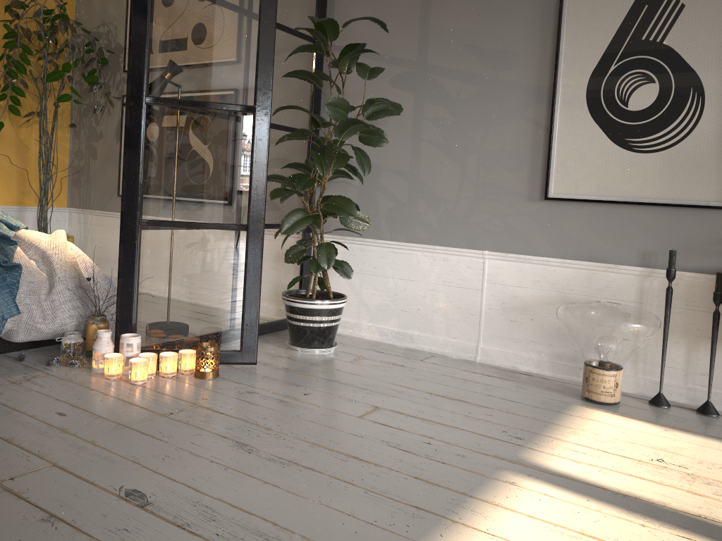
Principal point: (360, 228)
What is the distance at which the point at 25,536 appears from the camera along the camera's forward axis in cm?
144

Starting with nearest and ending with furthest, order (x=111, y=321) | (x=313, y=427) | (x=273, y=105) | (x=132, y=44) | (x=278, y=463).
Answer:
1. (x=278, y=463)
2. (x=313, y=427)
3. (x=132, y=44)
4. (x=111, y=321)
5. (x=273, y=105)

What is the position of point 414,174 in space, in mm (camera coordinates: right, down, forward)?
(309, -307, 3578)

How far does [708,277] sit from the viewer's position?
9.03 feet

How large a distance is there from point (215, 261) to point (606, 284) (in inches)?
73.6

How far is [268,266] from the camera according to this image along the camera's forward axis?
3.66m

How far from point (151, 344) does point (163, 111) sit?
1.07 meters

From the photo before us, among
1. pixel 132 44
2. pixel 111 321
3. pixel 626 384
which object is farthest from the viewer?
pixel 111 321

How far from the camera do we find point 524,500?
70.0 inches

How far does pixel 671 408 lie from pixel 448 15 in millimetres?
2274

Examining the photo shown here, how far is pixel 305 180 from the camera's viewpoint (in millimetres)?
3224

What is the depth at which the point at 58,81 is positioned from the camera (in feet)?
17.2

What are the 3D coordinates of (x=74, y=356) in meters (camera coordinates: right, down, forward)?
(-1.31, 0.59, 2.85)

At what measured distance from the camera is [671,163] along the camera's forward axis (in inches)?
112

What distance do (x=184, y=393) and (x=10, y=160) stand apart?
126 inches

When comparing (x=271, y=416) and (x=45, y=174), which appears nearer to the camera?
(x=271, y=416)

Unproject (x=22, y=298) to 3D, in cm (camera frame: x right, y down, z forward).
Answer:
(-152, 32, 280)

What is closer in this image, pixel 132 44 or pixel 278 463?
pixel 278 463

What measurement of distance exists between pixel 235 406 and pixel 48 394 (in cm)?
72

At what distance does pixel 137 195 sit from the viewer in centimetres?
281

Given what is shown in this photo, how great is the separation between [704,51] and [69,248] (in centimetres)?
322

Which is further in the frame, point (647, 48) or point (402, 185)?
point (402, 185)

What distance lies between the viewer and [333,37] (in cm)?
317
